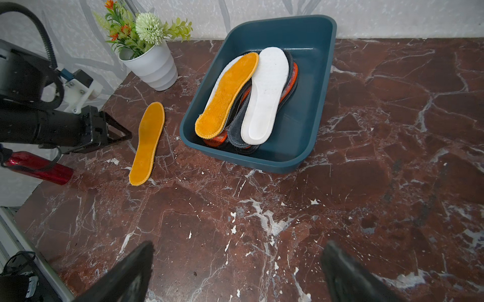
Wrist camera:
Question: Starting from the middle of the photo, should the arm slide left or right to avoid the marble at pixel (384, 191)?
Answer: left

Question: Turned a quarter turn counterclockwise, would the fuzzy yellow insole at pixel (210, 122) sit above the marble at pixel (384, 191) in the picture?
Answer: no

